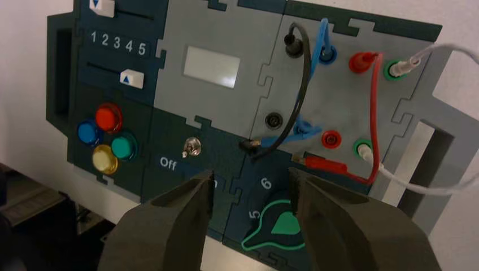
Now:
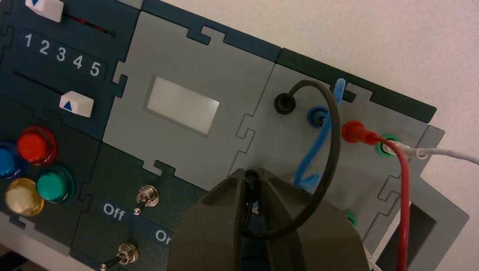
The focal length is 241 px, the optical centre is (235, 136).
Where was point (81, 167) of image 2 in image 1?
[140, 130]
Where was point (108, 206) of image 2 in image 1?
[164, 159]
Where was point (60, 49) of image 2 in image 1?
[116, 39]
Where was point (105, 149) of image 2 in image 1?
[156, 113]
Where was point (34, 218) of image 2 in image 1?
[113, 175]
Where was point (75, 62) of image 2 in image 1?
[127, 46]
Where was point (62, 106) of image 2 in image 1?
[122, 80]
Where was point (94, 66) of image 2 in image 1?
[141, 47]
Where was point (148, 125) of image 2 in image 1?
[186, 87]
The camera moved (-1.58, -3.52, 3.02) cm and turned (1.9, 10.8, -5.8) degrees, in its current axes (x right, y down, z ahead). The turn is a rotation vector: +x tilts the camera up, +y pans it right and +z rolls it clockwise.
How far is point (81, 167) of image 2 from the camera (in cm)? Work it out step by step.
In image 1: (140, 130)
Lens distortion: small
Without the rotation = (140, 130) rotated by (-1.9, -10.8, 5.8) degrees = (84, 125)
Disparity in y = 125 - 167 = -42 px
Pixels from centre = 125 - 136 = -11 px
Depth = (focal length * move down - pixels from centre * move ahead) / disparity = (241 * (-3.52) - (-11) * 3.02) / (-42) = (-848.32 - (-33.22)) / (-42) = -815.1 / (-42) = 19.4 cm
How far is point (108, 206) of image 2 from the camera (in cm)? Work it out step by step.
In image 1: (164, 159)
Lens distortion: small
Without the rotation = (164, 159) rotated by (-1.9, -10.8, 5.8) degrees = (108, 159)
Disparity in y = 159 - 206 = -47 px
Pixels from centre = 159 - 136 = 23 px
Depth = (focal length * move down - pixels from centre * move ahead) / disparity = (241 * (-3.52) - 23 * 3.02) / (-47) = (-848.32 - 69.46) / (-47) = -917.78 / (-47) = 19.5 cm
